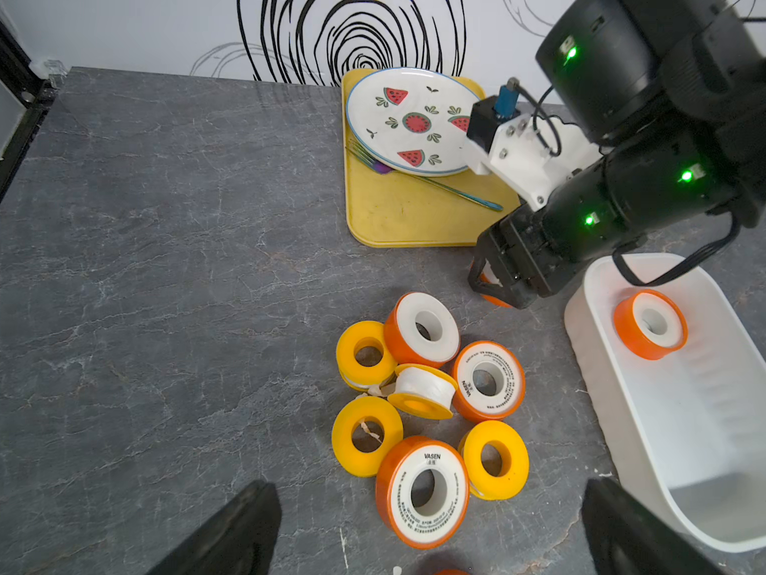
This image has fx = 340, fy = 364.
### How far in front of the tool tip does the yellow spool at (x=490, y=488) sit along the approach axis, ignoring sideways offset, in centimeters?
Approximately 11.7 centimeters

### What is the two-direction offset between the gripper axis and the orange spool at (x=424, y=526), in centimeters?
Left: 0.4 centimeters; down: 16.2 centimeters

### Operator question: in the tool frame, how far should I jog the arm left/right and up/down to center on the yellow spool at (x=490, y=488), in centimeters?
Right: 5.0 centimeters; down: 16.0 centimeters

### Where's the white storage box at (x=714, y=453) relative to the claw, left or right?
Right

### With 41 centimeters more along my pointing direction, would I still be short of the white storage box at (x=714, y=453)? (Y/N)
N

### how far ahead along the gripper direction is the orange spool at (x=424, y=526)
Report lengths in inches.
Approximately 3.5 inches

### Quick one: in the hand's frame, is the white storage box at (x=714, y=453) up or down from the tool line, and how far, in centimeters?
Down: 19.3 centimeters

